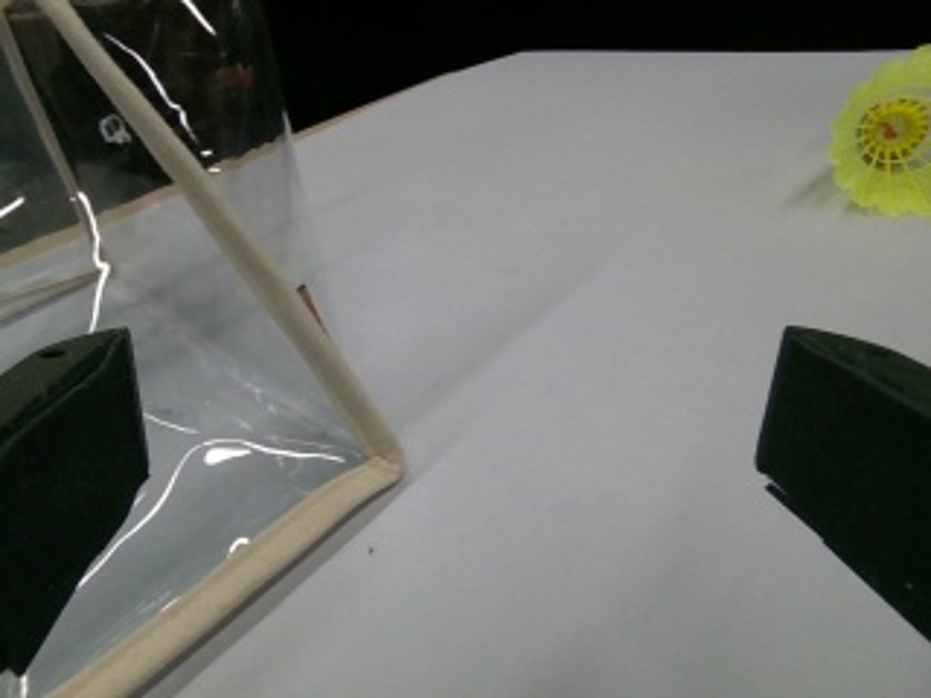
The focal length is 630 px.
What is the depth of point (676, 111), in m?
0.421
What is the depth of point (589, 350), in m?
0.222
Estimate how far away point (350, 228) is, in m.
0.339
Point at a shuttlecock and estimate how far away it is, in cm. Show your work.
Pixel: (926, 126)
Edges: (926, 45), (926, 213)
Size in pixels = 213 - 45 = 168 px
Actual size ≈ 6.6 cm
Distance from the camera = focal length · actual size / size in pixels = 630 · 6.6 / 168 = 24.8 cm
